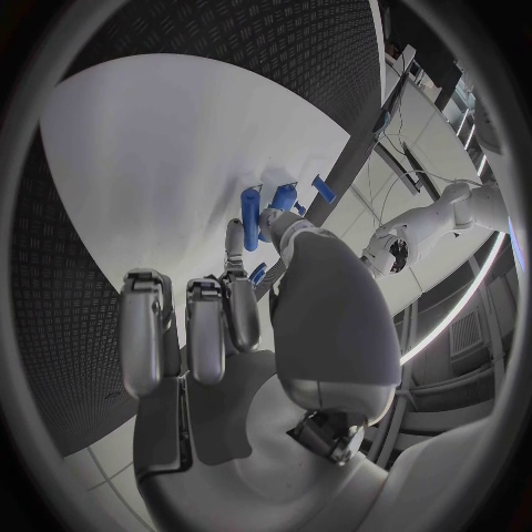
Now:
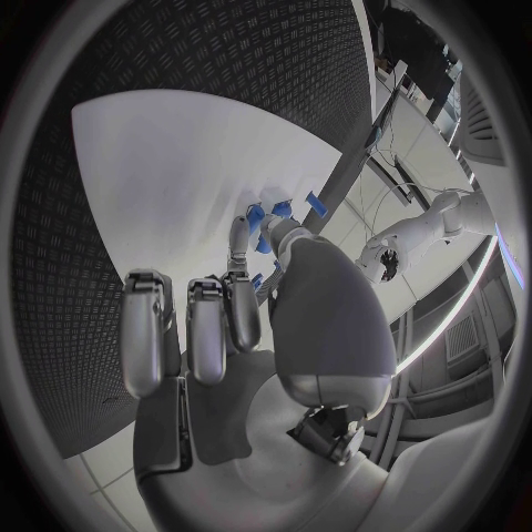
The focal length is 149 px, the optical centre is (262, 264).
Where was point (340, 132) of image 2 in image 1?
[349, 112]
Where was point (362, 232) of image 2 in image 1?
[369, 220]
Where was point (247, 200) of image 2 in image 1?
[247, 182]
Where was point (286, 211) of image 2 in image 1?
[291, 194]
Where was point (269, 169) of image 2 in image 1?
[271, 147]
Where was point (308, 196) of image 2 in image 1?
[315, 180]
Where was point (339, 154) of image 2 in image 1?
[348, 137]
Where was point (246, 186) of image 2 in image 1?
[245, 167]
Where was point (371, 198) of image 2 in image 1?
[378, 186]
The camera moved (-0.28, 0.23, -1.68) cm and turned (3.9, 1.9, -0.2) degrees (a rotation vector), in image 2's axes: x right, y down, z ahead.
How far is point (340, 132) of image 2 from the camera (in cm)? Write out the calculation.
In image 1: (349, 112)
Lens distortion: too large to triangulate
Depth ≈ 20.6 cm
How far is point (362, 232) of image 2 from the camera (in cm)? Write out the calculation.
In image 1: (369, 220)
Lens distortion: too large to triangulate
Depth ≈ 119.5 cm
